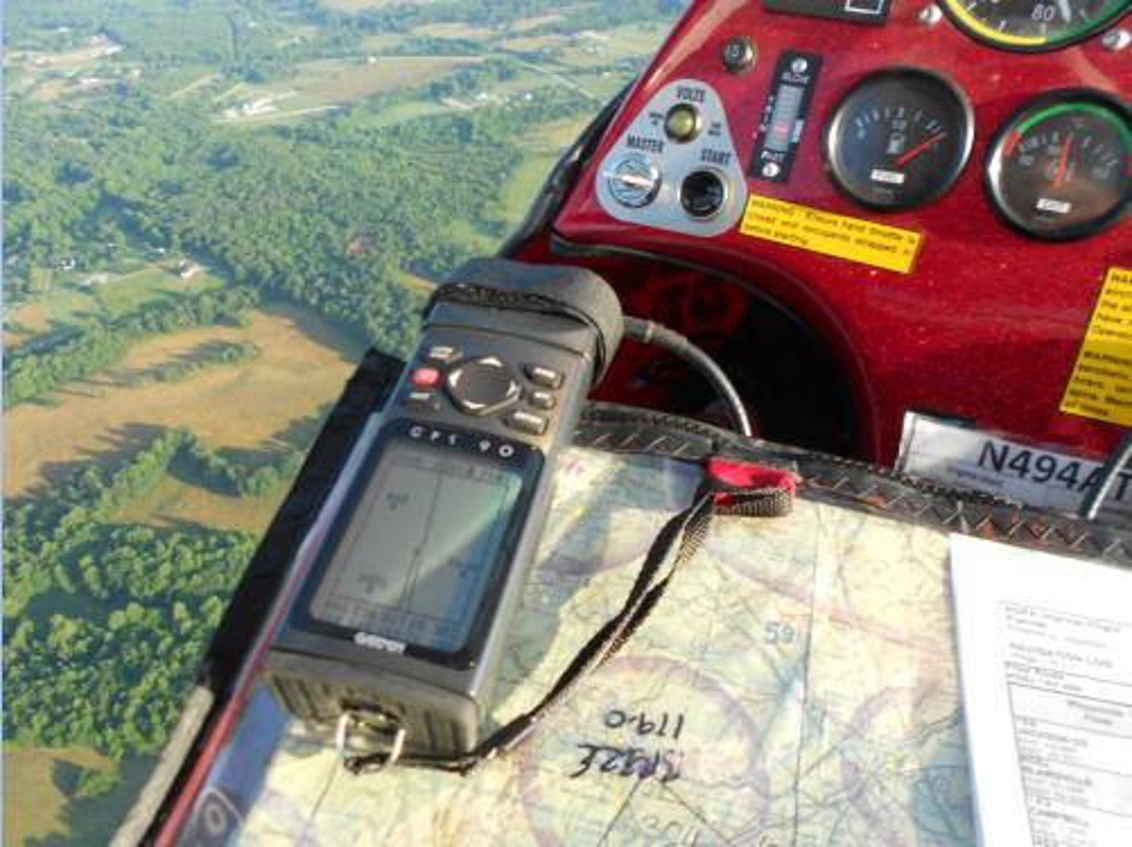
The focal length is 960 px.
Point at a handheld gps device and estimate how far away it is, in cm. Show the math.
Pixel: (443, 509)
Opposite edges: (340, 717), (552, 269)
Span in pixels = sqrt((552 - 340)^2 + (717 - 269)^2) = 496 px
Actual span ≈ 14.2 cm
Depth = focal length * actual span / span in pixels = 960 * 14.2 / 496 = 27.5 cm
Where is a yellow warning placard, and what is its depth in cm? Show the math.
Pixel: (830, 233)
Opposite edges: (744, 213), (913, 254)
Span in pixels = sqrt((913 - 744)^2 + (254 - 213)^2) = 174 px
Actual span ≈ 7.3 cm
Depth = focal length * actual span / span in pixels = 960 * 7.3 / 174 = 40.3 cm
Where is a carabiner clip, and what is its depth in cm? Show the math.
Pixel: (369, 739)
Opposite edges: (337, 730), (403, 751)
Span in pixels = sqrt((403 - 337)^2 + (751 - 730)^2) = 69 px
Actual span ≈ 1.8 cm
Depth = focal length * actual span / span in pixels = 960 * 1.8 / 69 = 25.0 cm
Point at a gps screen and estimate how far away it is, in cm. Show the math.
Pixel: (419, 547)
Opposite edges: (364, 631), (477, 457)
Span in pixels = sqrt((477 - 364)^2 + (631 - 457)^2) = 207 px
Actual span ≈ 5.8 cm
Depth = focal length * actual span / span in pixels = 960 * 5.8 / 207 = 26.9 cm
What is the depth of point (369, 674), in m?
0.242
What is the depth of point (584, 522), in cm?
31.1
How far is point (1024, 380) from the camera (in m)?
0.382
